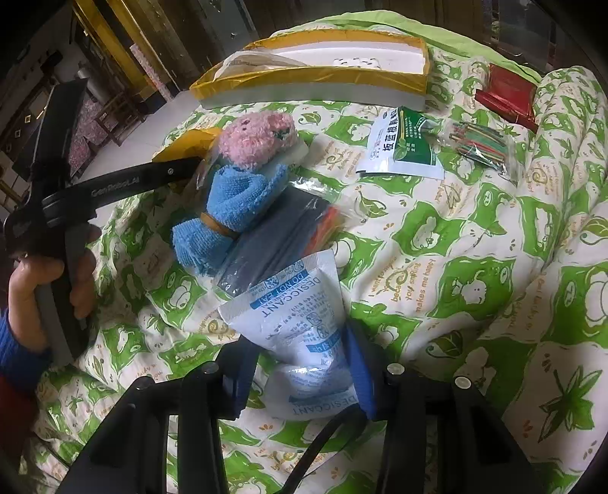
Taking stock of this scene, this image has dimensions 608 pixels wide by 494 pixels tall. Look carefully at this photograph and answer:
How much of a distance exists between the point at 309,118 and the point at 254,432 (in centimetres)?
25.1

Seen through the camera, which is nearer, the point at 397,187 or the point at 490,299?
the point at 490,299

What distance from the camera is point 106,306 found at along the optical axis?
16.6cm

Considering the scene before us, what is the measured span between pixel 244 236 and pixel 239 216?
1.4 centimetres

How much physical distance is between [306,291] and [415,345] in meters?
0.065

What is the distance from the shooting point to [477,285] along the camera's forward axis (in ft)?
0.316

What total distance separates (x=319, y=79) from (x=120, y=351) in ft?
0.993

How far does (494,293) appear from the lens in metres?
0.088

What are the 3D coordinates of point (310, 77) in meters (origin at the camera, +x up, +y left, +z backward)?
(0.180, -0.010, -0.174)

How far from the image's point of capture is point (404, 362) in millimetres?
108

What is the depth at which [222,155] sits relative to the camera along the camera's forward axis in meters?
0.148

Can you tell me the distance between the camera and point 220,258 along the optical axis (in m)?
0.136

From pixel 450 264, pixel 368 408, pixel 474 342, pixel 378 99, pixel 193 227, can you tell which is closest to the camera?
pixel 368 408

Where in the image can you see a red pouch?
[505, 91]

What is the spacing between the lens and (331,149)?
0.578 feet

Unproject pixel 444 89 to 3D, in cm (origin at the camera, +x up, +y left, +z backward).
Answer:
(20.3, -16.9, -17.7)

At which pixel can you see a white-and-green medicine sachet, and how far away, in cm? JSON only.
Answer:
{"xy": [403, 148], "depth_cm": 14.0}

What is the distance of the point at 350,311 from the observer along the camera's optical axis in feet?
0.404

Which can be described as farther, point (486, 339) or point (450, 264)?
point (450, 264)

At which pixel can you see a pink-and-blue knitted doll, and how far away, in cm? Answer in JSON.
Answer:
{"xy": [243, 182], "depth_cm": 13.1}

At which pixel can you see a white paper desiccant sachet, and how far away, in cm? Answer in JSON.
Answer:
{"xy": [292, 323], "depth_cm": 9.7}
